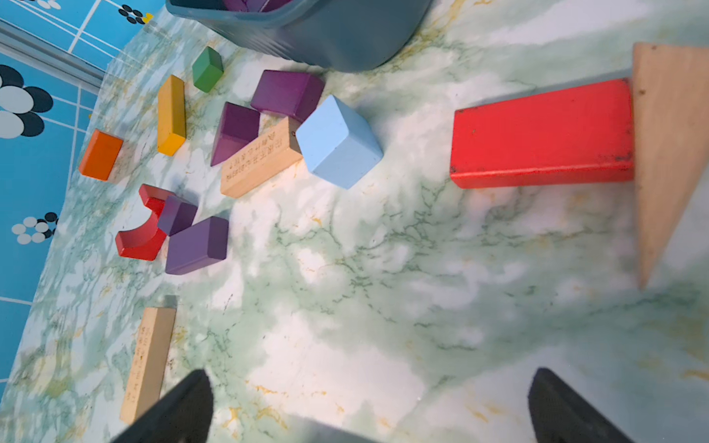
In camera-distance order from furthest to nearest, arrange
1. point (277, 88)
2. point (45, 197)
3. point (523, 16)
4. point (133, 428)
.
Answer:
point (45, 197)
point (277, 88)
point (523, 16)
point (133, 428)

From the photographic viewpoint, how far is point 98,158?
1.423 feet

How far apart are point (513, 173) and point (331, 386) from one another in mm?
122

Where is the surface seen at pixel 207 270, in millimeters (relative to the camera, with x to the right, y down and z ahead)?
(-109, 33, 250)

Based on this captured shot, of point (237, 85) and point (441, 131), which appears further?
point (237, 85)

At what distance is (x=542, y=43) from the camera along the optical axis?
13.7 centimetres

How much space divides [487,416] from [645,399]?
0.05 m

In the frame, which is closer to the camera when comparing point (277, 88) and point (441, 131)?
point (441, 131)

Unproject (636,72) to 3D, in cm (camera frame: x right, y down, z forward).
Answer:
(8.2, -4.1, 9.1)

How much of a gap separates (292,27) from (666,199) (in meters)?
0.15

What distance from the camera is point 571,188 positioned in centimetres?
12.0

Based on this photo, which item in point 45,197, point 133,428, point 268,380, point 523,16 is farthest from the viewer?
point 45,197

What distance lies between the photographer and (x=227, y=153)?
26.2cm

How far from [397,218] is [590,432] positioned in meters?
0.10

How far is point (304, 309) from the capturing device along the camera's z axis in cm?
18.4

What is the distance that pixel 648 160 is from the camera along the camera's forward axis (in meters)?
0.09

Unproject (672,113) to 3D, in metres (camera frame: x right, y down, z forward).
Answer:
(0.085, -0.027, 0.084)

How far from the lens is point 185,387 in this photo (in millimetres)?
85

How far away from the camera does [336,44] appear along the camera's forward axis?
16.5 cm

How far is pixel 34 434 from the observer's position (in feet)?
1.24

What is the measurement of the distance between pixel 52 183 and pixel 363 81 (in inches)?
27.67

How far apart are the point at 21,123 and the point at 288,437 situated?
0.75 metres

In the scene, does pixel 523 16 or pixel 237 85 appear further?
pixel 237 85
